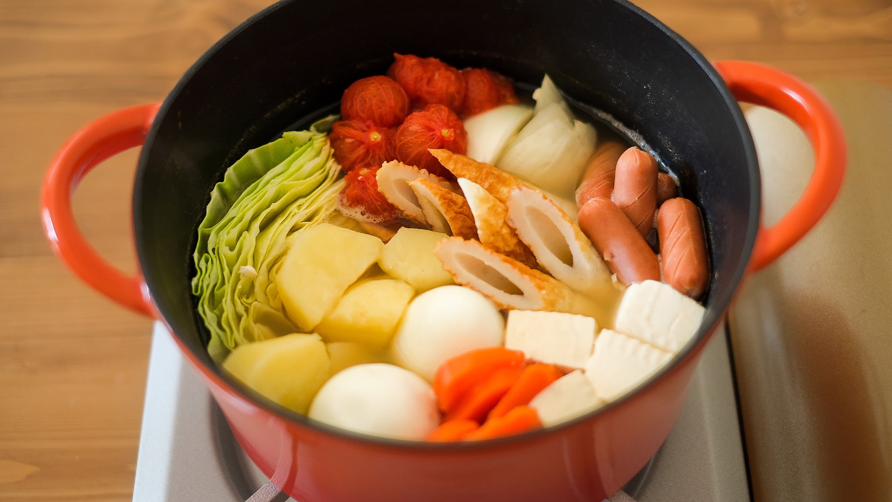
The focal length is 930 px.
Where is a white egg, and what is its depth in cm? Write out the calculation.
Position in the image: (378, 402)
Edges: (316, 395), (439, 412)
Span in the image = sqrt((439 - 316)^2 + (412 - 395)^2) = 124 px
Physical span ≈ 4.3 cm
Distance = focal length * physical span / span in the image = 930 * 4.3 / 124 = 32.2 cm
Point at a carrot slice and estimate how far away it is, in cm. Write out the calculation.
Position in the image: (470, 371)
Edges: (434, 392), (519, 350)
Span in the image = sqrt((519 - 434)^2 + (392 - 350)^2) = 95 px
Physical span ≈ 3.3 cm
Distance = focal length * physical span / span in the image = 930 * 3.3 / 95 = 32.3 cm
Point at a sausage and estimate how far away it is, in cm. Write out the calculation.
Position in the image: (683, 246)
Edges: (674, 198), (692, 297)
Span in the image = sqrt((692 - 674)^2 + (297 - 198)^2) = 101 px
Physical span ≈ 3.9 cm
Distance = focal length * physical span / span in the image = 930 * 3.9 / 101 = 35.9 cm
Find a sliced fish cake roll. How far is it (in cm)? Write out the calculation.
Position in the image: (510, 279)
Edges: (434, 249), (606, 317)
Span in the image = sqrt((606 - 434)^2 + (317 - 249)^2) = 185 px
Physical span ≈ 7.3 cm
Distance = focal length * physical span / span in the image = 930 * 7.3 / 185 = 36.7 cm
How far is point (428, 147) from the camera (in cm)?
40.1
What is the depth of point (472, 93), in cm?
42.8
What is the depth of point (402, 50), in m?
0.43
